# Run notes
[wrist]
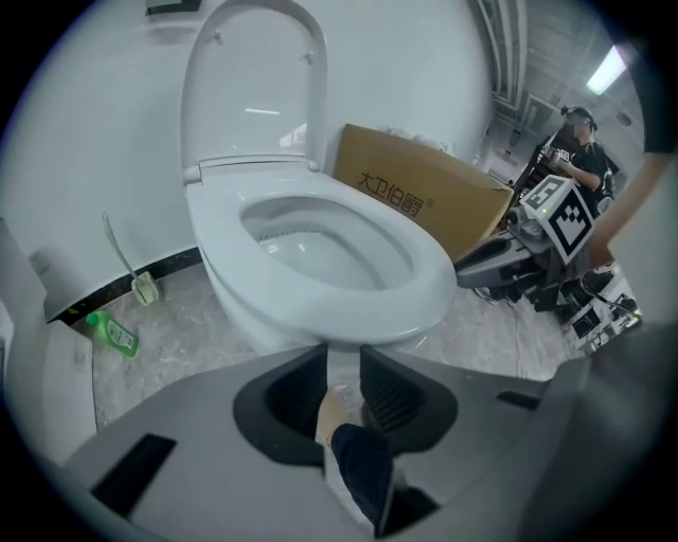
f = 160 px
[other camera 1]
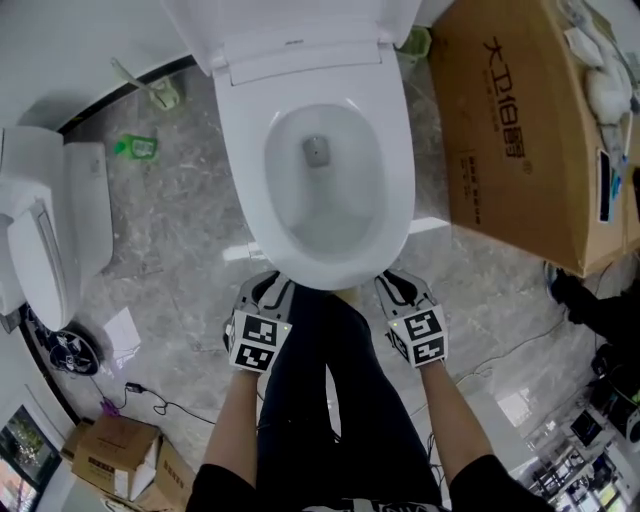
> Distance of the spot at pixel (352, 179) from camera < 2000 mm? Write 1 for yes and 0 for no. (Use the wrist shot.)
1
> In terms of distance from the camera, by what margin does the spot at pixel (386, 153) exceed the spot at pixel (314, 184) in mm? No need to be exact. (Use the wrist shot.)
249
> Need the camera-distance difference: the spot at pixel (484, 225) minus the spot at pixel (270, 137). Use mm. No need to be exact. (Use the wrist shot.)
86
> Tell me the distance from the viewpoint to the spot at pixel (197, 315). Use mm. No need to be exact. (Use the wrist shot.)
478
